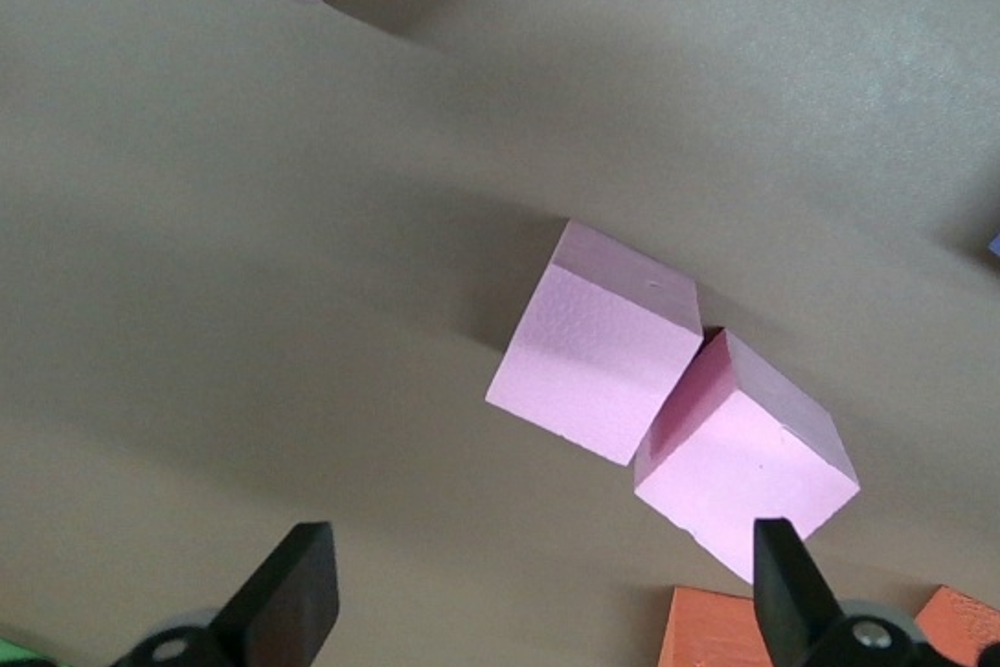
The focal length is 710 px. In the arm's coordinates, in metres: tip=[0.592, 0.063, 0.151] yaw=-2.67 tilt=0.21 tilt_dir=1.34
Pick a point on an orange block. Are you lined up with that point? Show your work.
Orange block: at (962, 625)
Where the gripper would land: (594, 368)
Error right in the picture ≈ 0.156 m
Error up in the picture ≈ -0.134 m
Picture right, in the arm's axes = (cos(yaw), sin(yaw)) = (cos(-2.67), sin(-2.67)) = (-0.891, -0.454)
Picture up, in the arm's axes = (-sin(yaw), cos(yaw)) = (0.454, -0.891)
Move = error right × picture right + error up × picture up = 0.156 × (-0.891, -0.454) + (-0.134) × (0.454, -0.891) = (-0.200, 0.049) m
Target = tip + move = (0.592, 0.063) + (-0.200, 0.049) = (0.392, 0.112) m
Length of the move = √((-0.200)² + 0.049²) = 0.206 m
Lined up (within 0.02 m)? 0.206 ≥ 0.02, so no
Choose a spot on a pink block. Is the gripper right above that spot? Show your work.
Pink block: at (607, 340)
Where the gripper would land: (594, 368)
Error right in the picture ≈ 0.005 m
Error up in the picture ≈ 0.011 m
Picture right, in the arm's axes = (cos(yaw), sin(yaw)) = (cos(-2.67), sin(-2.67)) = (-0.891, -0.454)
Picture up, in the arm's axes = (-sin(yaw), cos(yaw)) = (0.454, -0.891)
Move = error right × picture right + error up × picture up = 0.005 × (-0.891, -0.454) + 0.011 × (0.454, -0.891) = (0.001, -0.012) m
Target = tip + move = (0.592, 0.063) + (0.001, -0.012) = (0.593, 0.051) m
Length of the move = √(0.001² + (-0.012)²) = 0.012 m
Lined up (within 0.02 m)? 0.012 < 0.02, so yes
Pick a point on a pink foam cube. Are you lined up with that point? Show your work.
Pink foam cube: at (738, 451)
Where the gripper would land: (594, 368)
Error right in the picture ≈ 0.052 m
Error up in the picture ≈ -0.032 m
Picture right, in the arm's axes = (cos(yaw), sin(yaw)) = (cos(-2.67), sin(-2.67)) = (-0.891, -0.454)
Picture up, in the arm's axes = (-sin(yaw), cos(yaw)) = (0.454, -0.891)
Move = error right × picture right + error up × picture up = 0.052 × (-0.891, -0.454) + (-0.032) × (0.454, -0.891) = (-0.061, 0.005) m
Target = tip + move = (0.592, 0.063) + (-0.061, 0.005) = (0.531, 0.068) m
Length of the move = √((-0.061)² + 0.005²) = 0.061 m
Lined up (within 0.02 m)? 0.061 ≥ 0.02, so no
